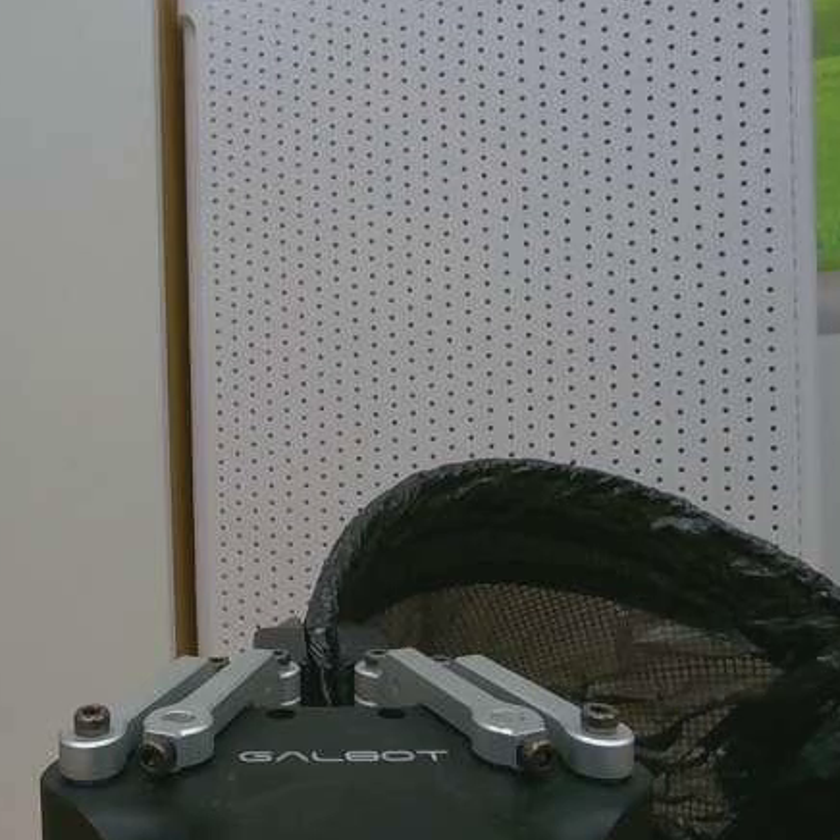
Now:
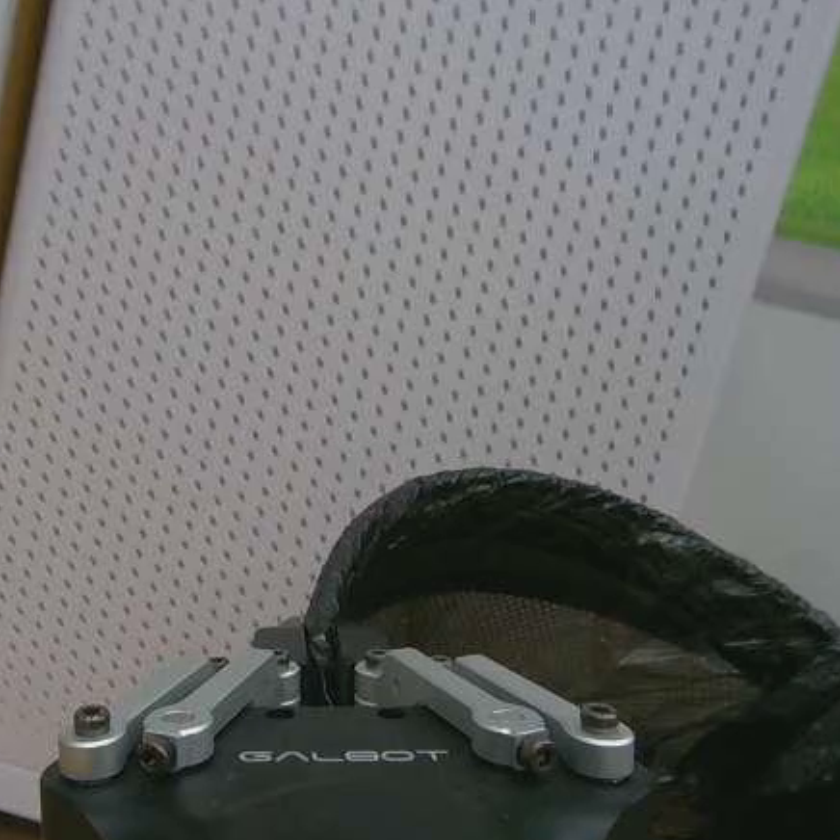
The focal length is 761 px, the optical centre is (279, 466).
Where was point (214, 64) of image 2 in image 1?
[314, 317]
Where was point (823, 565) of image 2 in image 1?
out of view
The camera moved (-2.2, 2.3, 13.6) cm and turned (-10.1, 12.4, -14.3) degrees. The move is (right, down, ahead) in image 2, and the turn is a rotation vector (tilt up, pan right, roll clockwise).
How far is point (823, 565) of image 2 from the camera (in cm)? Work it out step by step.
Match in image 1: out of view, so can't triangulate
Depth by eye ≈ 97.0 cm
